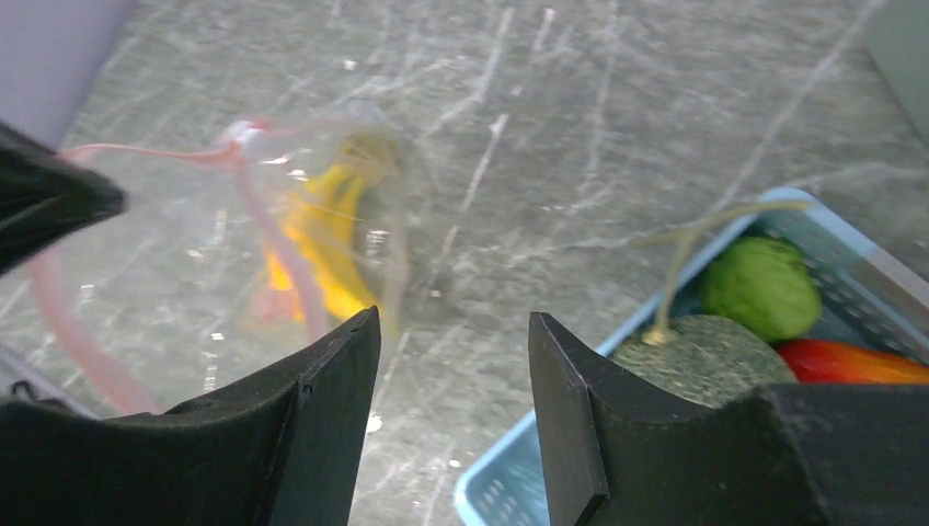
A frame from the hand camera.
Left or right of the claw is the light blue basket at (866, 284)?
right
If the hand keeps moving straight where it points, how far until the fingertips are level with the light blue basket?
9.6 centimetres
